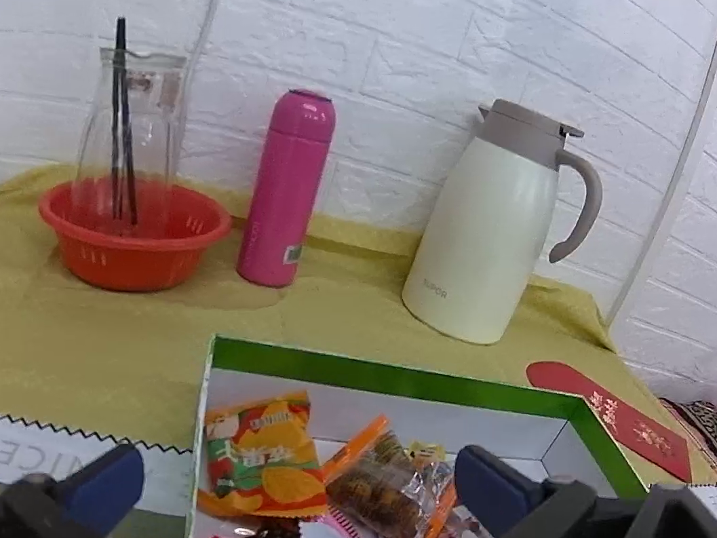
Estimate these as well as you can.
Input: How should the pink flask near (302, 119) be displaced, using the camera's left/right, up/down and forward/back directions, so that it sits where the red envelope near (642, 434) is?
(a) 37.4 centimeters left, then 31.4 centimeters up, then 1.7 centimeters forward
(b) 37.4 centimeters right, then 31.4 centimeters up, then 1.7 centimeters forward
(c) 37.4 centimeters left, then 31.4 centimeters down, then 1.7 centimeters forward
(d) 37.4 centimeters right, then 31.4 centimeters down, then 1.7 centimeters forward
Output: (d) 37.4 centimeters right, then 31.4 centimeters down, then 1.7 centimeters forward
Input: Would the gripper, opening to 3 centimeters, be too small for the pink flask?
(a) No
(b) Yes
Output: (b) Yes
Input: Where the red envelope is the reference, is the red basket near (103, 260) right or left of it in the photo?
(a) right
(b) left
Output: (b) left
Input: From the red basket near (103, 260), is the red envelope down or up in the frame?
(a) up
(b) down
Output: (b) down
